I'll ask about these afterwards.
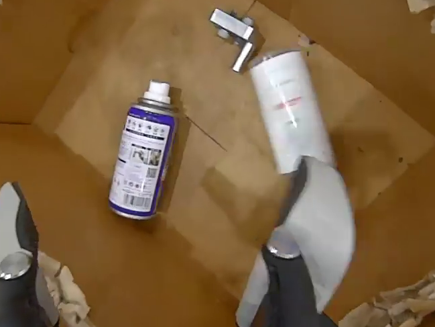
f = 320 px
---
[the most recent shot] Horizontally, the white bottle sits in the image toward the right.
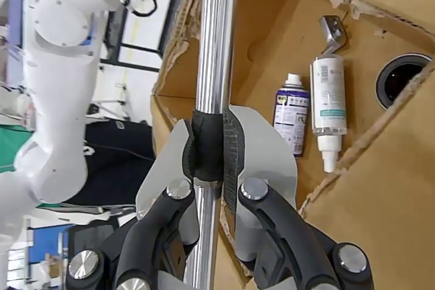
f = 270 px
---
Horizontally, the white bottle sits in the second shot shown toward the right.
